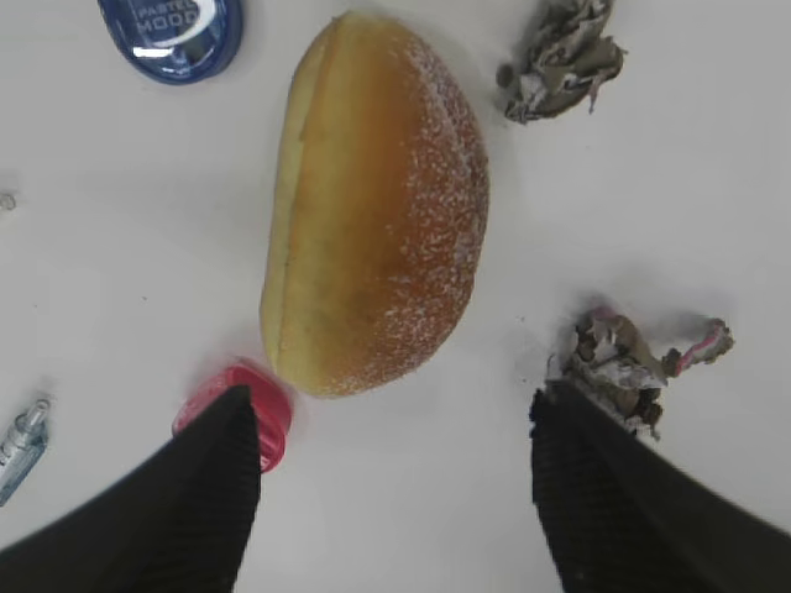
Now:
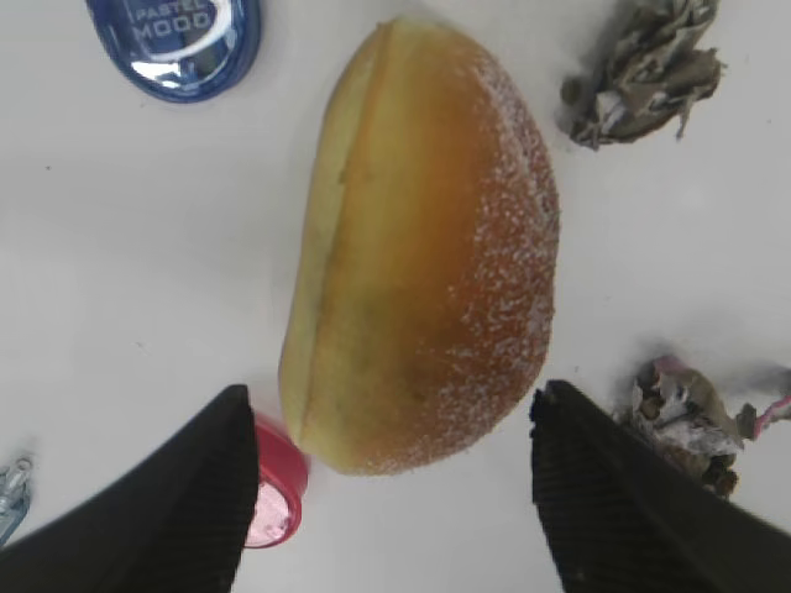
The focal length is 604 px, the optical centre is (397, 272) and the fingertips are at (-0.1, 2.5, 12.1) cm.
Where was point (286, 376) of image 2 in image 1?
[263, 311]
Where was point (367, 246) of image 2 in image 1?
[322, 192]
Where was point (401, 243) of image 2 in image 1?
[348, 189]
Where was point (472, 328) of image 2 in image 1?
[409, 258]
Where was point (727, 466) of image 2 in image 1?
[653, 399]
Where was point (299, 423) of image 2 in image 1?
[276, 350]
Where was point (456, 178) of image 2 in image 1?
[391, 136]
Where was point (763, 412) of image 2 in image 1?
[684, 353]
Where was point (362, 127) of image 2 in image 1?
[316, 96]
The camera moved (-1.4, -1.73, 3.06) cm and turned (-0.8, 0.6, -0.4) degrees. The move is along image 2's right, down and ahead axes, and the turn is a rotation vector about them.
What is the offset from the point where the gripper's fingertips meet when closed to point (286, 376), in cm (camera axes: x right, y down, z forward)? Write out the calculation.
In image 1: (263, 311)
Lens distortion: small
With the camera's turn undone = (263, 311) rotated by (0.8, -0.6, 0.4) degrees = (256, 302)
Parallax in y = 302 - 376 = -74 px
Pixels from centre = 302 - 272 = 30 px
Depth = (focal length × move down - pixels from centre × move ahead) / parallax = (604 × (-1.73) - 30 × 3.06) / (-74) = (-1044.92 - 91.8) / (-74) = -1136.72 / (-74) = 15.4 cm
Right of the camera = (x - centre x) × depth / focal length = (286 - 397) × 15.4 / 604 = -2.8 cm
Down from the camera = (y - centre y) × depth / focal length = (376 - 272) × 15.4 / 604 = 2.7 cm
From the fingertips = (right, down, depth) - fingertips = (-2.8, 2.7, 15.4) - (-0.1, 2.5, 12.1) = (-2.7, 0.2, 3.3) cm
Would closing now pinch that exact spot? no
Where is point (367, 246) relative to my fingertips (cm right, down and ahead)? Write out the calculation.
In image 1: (322, 192)
Lens distortion: small
With the camera's turn undone = (322, 192) rotated by (0.8, -0.6, 0.4) degrees = (316, 183)
Parallax in y = 183 - 246 = -63 px
Pixels from centre = 183 - 272 = -89 px
Depth = (focal length × move down - pixels from centre × move ahead) / parallax = (604 × (-1.73) - (-89) × 3.06) / (-63) = (-1044.92 - (-272.34)) / (-63) = -772.58 / (-63) = 12.3 cm
Right of the camera = (x - centre x) × depth / focal length = (367 - 397) × 12.3 / 604 = -0.6 cm
Down from the camera = (y - centre y) × depth / focal length = (246 - 272) × 12.3 / 604 = -0.5 cm
From the fingertips = (right, down, depth) - fingertips = (-0.6, -0.5, 12.3) - (-0.1, 2.5, 12.1) = (-0.5, -3.0, 0.2) cm
Would closing now pinch that exact spot? no
